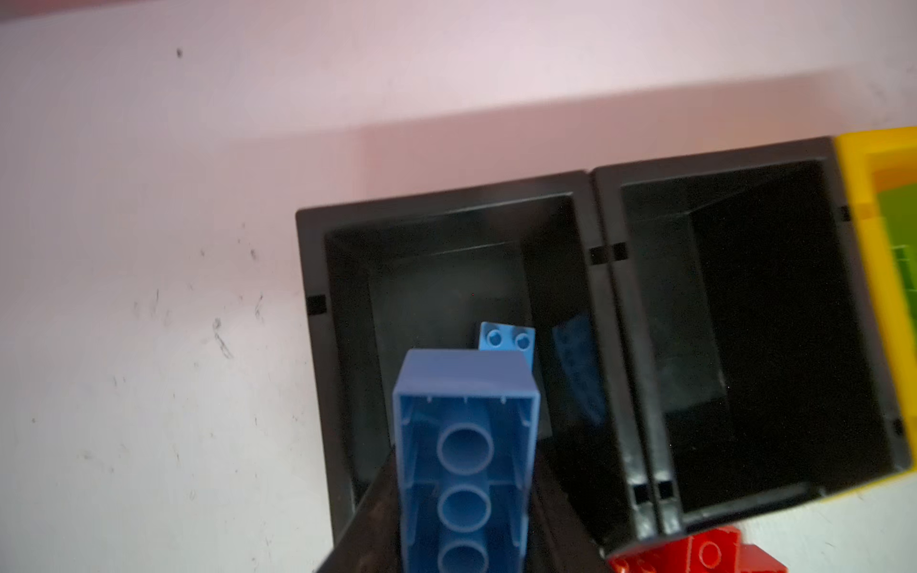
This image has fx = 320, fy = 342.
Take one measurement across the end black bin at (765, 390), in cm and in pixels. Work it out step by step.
Real span ≈ 17.6 cm
Edge pixels: (705, 154), (788, 505)
Span in the image = √((788 - 705)² + (505 - 154)²) = 361 px
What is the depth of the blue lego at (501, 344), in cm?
18.3
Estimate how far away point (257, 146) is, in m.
0.20
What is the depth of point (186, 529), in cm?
17.9
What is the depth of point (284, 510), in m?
0.18
